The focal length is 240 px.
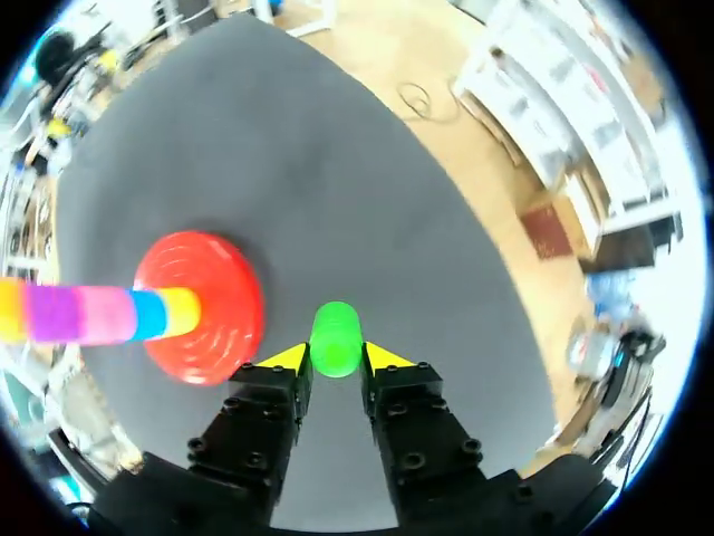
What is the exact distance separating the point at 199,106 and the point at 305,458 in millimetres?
509

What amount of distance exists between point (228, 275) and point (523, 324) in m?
0.353

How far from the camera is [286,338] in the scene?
0.754 ft

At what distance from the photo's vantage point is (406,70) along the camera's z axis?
110.2 cm

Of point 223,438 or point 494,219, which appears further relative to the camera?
point 494,219

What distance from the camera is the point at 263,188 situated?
0.239 meters

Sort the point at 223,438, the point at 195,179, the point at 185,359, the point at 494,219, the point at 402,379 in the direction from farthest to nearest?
the point at 494,219 → the point at 195,179 → the point at 185,359 → the point at 402,379 → the point at 223,438

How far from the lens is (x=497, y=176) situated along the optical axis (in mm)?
1057

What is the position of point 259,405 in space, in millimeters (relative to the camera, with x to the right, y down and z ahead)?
(-30, 52, 69)

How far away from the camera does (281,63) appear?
253 mm

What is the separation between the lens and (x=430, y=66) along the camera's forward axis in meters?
1.112

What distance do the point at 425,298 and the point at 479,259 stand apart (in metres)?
0.080

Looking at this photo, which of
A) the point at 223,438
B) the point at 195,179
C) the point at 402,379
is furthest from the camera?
the point at 195,179

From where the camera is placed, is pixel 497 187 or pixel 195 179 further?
pixel 497 187

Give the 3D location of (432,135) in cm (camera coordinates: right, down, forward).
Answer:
(47.1, -66.7, 106.6)

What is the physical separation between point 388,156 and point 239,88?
0.241m

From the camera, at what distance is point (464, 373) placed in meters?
0.230

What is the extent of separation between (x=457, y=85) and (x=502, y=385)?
5.202 ft

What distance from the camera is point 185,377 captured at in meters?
0.199

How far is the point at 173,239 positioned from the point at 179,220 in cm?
3.9

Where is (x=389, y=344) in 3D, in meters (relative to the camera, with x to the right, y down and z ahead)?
(0.048, 0.087, 0.232)

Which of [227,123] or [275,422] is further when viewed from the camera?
[227,123]

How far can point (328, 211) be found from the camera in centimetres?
23.9
